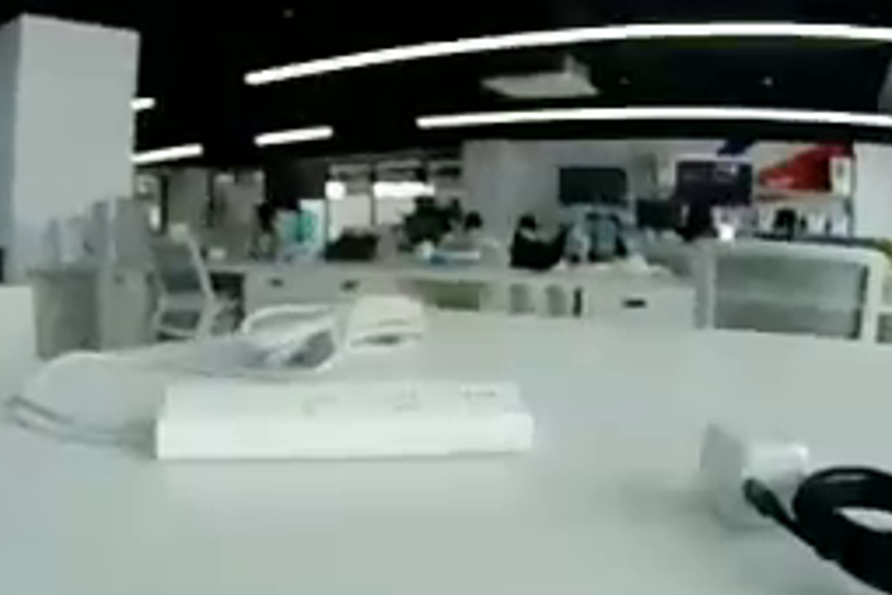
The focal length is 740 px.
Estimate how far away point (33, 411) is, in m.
0.517
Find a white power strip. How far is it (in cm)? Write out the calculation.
Position in the image: (320, 414)
Opposite edges: (159, 420), (529, 420)
Apparent span = 529 - 159 = 370 px
Physical span: about 20.5 cm
Depth = focal length * physical span / apparent span = 740 * 20.5 / 370 = 41.0 cm
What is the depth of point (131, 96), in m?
5.049
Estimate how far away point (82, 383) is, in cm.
61.6
